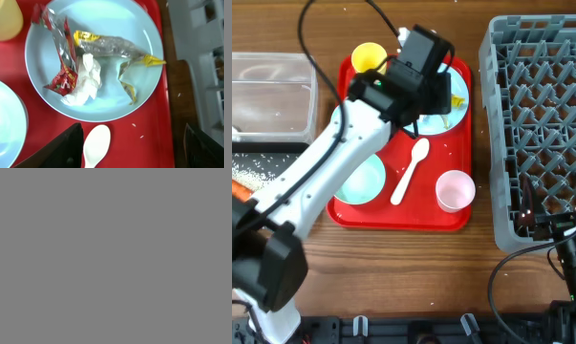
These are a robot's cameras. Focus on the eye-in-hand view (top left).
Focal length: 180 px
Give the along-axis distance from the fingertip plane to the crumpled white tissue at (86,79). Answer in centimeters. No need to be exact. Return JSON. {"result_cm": 12}
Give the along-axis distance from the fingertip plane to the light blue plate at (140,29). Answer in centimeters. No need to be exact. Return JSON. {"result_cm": 20}
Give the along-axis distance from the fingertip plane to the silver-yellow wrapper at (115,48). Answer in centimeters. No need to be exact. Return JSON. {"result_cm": 14}
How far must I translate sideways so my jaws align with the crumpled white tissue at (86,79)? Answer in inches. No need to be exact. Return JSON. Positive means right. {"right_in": -2}
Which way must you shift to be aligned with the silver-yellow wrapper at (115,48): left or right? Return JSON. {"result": "left"}
